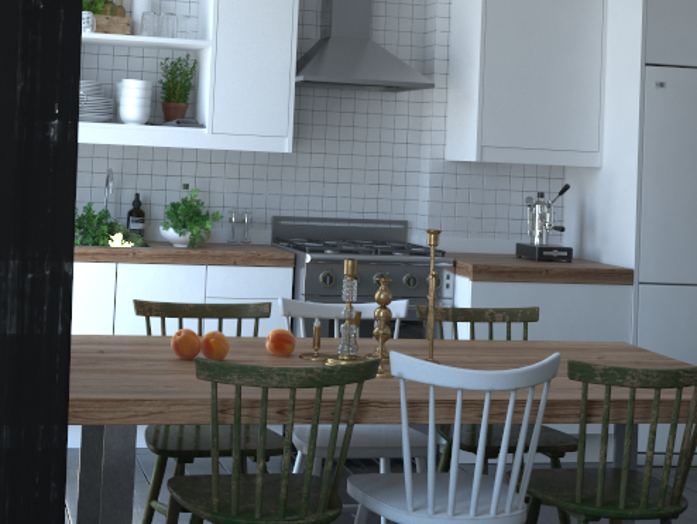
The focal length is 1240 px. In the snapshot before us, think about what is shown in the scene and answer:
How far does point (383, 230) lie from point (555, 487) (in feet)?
9.38

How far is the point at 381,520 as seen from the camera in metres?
4.35

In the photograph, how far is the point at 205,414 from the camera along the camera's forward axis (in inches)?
120

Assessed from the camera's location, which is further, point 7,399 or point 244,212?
point 244,212

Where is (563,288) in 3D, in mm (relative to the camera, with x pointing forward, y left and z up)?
(5690, -953, -110)

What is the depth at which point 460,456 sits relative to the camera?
569 centimetres

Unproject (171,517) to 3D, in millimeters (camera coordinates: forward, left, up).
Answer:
(3740, 522, -740)

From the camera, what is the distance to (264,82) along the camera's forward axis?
5666 millimetres

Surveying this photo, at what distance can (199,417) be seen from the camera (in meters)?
3.05

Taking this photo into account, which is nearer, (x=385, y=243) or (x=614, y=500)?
(x=614, y=500)

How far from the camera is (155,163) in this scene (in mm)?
5933

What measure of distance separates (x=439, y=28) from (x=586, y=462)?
84.6 inches

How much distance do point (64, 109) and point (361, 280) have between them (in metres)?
5.22

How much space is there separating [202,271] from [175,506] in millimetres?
1915

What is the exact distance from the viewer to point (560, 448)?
13.4ft

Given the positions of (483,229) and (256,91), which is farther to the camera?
(483,229)

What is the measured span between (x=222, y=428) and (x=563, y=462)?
2308 millimetres

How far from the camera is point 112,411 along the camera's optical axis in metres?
2.99

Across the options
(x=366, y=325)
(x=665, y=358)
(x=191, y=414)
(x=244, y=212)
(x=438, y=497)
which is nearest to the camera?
(x=191, y=414)

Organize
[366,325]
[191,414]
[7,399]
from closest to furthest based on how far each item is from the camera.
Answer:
[7,399], [191,414], [366,325]

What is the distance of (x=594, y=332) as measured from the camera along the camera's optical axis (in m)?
5.75

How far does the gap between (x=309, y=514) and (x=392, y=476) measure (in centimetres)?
48

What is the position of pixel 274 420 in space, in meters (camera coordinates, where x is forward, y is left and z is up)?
(3.11, 0.18, -0.38)
